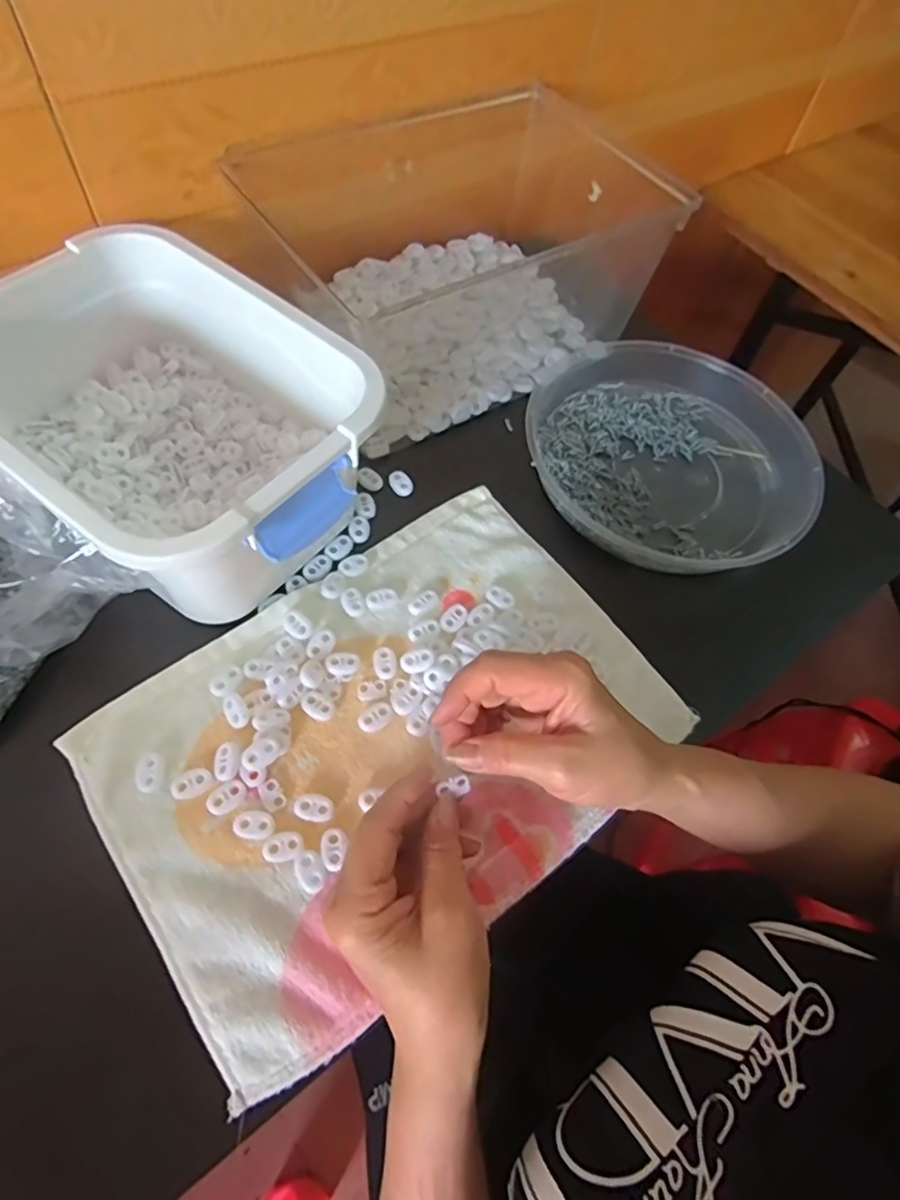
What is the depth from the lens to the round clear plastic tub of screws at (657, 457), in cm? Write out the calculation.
Opposite edges: (530, 459), (820, 459)
True size parallel to the image plane ≈ 23.8 cm
Size in pixels = 820 - 530 = 290 px
Focal length ≈ 620 px
Distance from the camera = focal length * true size / size in pixels = 620 * 23.8 / 290 = 50.9 cm
